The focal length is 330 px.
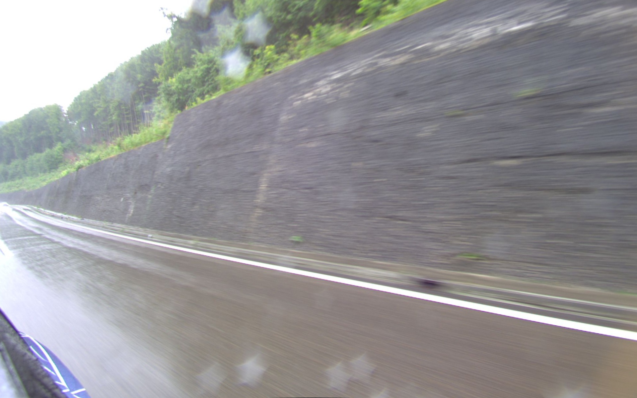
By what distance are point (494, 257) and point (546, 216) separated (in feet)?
3.51

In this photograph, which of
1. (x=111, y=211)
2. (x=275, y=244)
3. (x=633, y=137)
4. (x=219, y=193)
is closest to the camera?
(x=633, y=137)

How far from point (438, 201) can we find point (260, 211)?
5.75 meters

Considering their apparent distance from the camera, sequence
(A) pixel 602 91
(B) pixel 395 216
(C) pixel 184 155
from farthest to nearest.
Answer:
(C) pixel 184 155, (B) pixel 395 216, (A) pixel 602 91

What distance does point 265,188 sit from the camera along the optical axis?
1090 cm

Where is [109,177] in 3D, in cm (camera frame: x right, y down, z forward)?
(-1525, -146, 2478)

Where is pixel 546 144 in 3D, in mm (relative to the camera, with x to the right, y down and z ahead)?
(4125, -925, 5863)

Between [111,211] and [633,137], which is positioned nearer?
[633,137]

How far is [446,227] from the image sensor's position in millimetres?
6697

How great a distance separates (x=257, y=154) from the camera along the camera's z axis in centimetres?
1177

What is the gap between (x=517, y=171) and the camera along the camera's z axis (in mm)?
6014

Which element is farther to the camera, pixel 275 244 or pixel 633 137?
pixel 275 244

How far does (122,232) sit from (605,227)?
61.8ft

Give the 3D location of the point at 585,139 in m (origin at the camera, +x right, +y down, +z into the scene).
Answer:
(4.50, -0.93, 5.47)

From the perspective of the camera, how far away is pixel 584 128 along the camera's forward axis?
5572mm

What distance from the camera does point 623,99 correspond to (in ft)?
17.4

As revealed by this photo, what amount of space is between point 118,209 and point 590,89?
23.1 metres

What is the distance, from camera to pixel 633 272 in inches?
187

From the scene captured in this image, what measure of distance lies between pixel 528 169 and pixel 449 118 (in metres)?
1.98

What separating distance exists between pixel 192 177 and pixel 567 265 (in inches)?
535

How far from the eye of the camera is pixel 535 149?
5951 millimetres

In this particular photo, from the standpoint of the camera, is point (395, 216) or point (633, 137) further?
point (395, 216)

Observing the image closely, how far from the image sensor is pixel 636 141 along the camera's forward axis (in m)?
5.06
